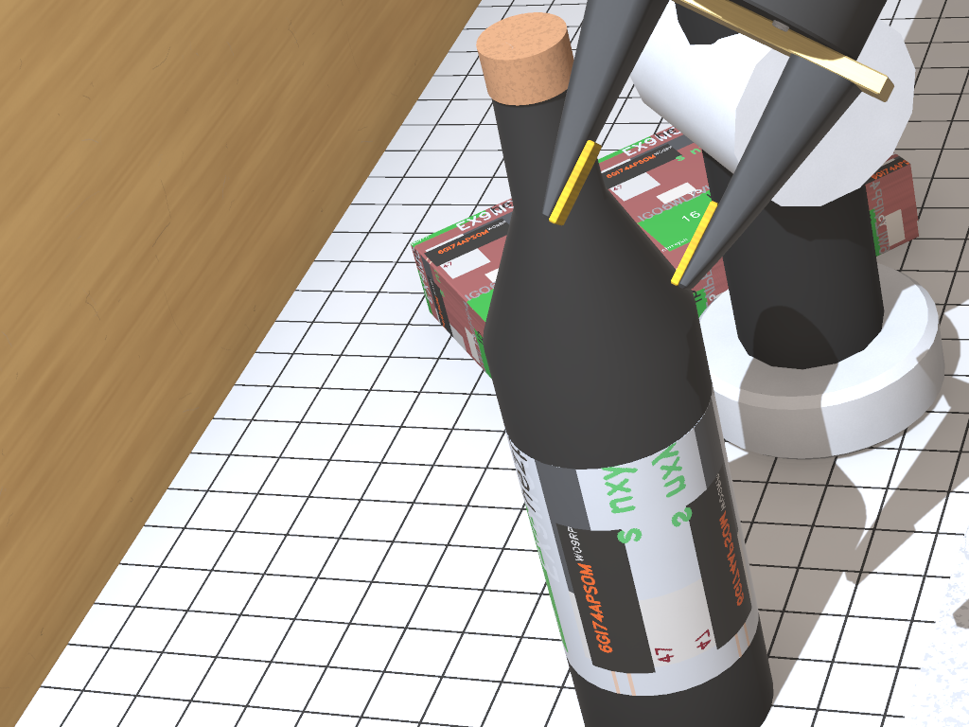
The camera is separated from the surface at (547,223) by 82 cm.
Straight-line distance, the surface at (641,593) to the surface at (276,59): 46 cm.
The bottle located at (614,431) has a depth from the camera of 84 cm.
The range from the camera to the surface at (641,593) is 89 cm.
The real-world distance between the surface at (192,559) and the bottle located at (614,431) is approximately 32 cm.
The camera's distance to the surface at (192,559) comes out to 111 cm.
